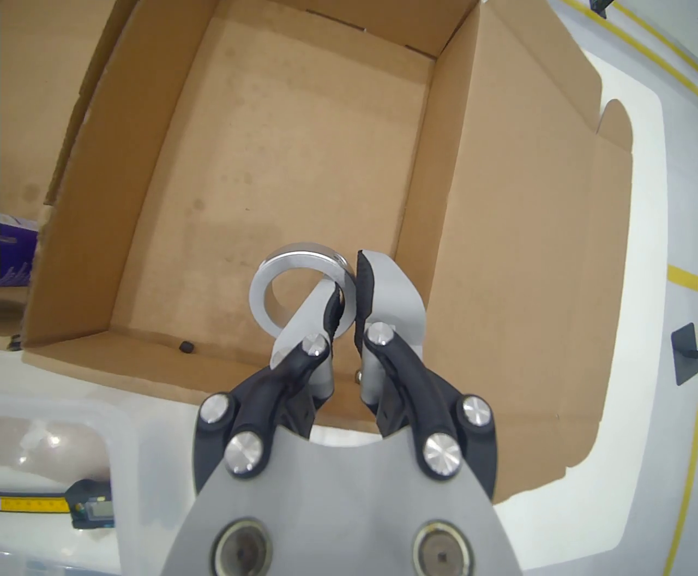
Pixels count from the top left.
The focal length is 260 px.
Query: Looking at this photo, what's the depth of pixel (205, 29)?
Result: 0.204 meters
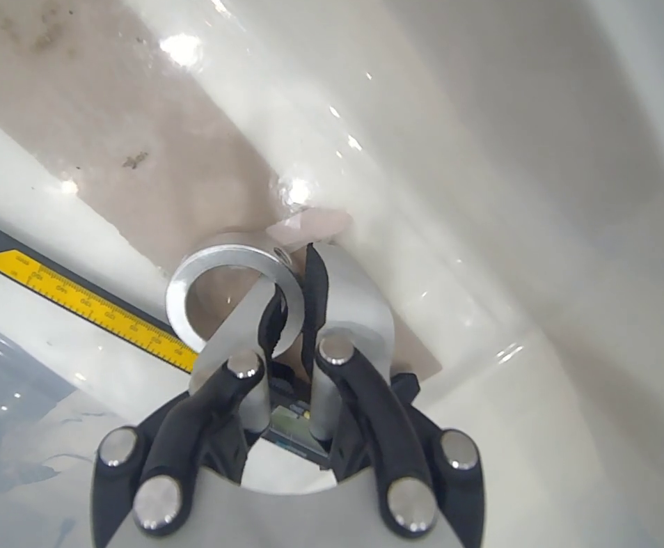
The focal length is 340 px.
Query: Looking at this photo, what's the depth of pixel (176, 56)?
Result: 0.088 meters
